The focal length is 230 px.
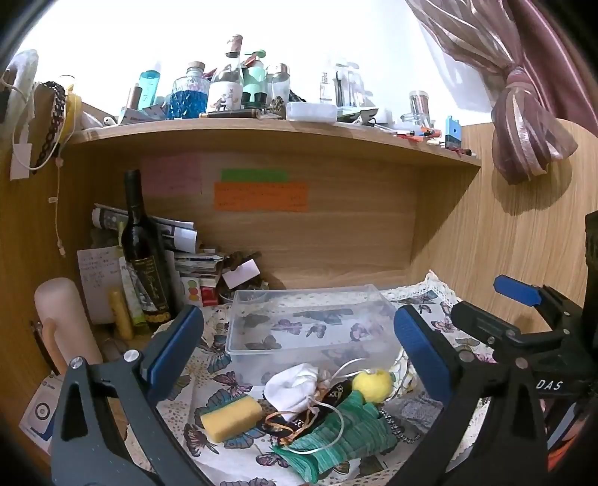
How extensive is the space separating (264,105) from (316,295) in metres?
0.34

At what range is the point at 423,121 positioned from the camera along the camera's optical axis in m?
0.42

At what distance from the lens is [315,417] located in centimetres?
17.7

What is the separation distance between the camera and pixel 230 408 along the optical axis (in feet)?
0.61

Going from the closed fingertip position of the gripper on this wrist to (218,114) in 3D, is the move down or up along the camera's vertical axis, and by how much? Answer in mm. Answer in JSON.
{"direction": "up", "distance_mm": 195}

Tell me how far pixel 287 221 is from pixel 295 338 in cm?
25.8

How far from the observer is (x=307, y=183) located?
50.7cm

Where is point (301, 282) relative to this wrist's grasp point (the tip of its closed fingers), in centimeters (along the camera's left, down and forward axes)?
(-0.6, 6.7, 43.4)

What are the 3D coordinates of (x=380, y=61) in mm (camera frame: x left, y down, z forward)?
(-233, -514, 474)

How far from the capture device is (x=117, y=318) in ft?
0.99

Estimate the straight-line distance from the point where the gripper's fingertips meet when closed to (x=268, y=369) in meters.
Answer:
0.18

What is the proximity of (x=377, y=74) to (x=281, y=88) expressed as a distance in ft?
1.12

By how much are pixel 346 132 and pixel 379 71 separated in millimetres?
416

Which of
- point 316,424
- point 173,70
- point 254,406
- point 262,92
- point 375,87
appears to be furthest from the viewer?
point 375,87

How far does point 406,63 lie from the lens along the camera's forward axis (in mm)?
484

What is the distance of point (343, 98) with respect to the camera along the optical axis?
43.3 cm

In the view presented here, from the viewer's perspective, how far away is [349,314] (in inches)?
17.86

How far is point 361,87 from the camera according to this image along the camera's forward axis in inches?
17.37

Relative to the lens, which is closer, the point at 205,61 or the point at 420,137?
the point at 420,137

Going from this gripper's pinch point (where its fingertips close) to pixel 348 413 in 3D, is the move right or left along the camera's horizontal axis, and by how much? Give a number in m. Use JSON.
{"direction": "right", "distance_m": 0.051}

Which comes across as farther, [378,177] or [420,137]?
[378,177]

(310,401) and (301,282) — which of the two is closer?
(310,401)

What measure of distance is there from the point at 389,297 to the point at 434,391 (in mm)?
485

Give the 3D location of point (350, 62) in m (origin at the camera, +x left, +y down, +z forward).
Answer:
(-0.122, -0.426, 0.415)

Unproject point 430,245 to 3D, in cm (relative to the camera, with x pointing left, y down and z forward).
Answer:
(-34.6, 0.8, 53.3)

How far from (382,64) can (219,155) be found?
0.52 meters

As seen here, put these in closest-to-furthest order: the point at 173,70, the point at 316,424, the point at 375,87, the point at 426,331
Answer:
the point at 426,331 → the point at 316,424 → the point at 173,70 → the point at 375,87
